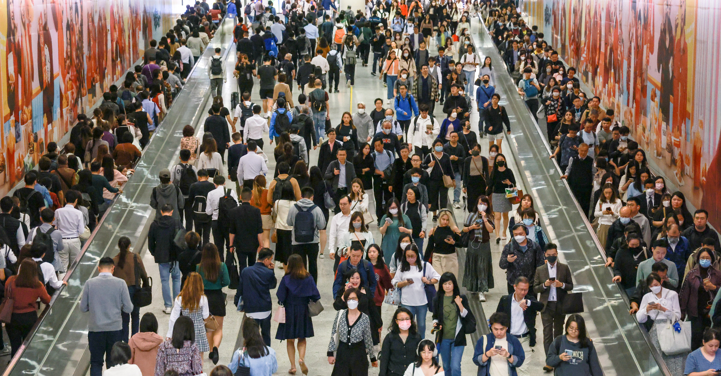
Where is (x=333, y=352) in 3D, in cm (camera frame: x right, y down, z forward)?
(-26, 158, 1708)

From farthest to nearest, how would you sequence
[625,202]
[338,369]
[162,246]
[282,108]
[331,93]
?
[331,93] > [282,108] > [625,202] > [162,246] > [338,369]

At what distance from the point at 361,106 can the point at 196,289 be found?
553 inches

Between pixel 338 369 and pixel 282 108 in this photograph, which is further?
pixel 282 108

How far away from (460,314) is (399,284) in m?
1.09

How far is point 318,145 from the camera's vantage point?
35.6m

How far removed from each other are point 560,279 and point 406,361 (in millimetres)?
3884

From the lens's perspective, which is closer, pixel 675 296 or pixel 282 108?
pixel 675 296

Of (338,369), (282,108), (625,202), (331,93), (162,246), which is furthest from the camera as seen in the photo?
(331,93)

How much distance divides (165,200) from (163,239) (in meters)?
2.27

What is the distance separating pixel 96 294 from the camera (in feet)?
55.2

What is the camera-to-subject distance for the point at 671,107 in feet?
99.7

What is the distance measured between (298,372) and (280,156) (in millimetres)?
7875

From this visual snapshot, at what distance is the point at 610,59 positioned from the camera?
137ft

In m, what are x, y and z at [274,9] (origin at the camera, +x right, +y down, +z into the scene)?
(-3.02, -6.26, 62.25)

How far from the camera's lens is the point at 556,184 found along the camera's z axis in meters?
28.7

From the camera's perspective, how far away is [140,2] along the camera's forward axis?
57.8 metres

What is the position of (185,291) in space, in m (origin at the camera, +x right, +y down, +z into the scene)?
(-1.63, 0.96, 16.55)

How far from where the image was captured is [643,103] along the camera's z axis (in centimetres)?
3441

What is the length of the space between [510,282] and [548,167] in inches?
403

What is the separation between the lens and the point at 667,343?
17937 mm

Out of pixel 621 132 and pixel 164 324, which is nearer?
pixel 164 324

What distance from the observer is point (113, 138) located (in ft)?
92.1
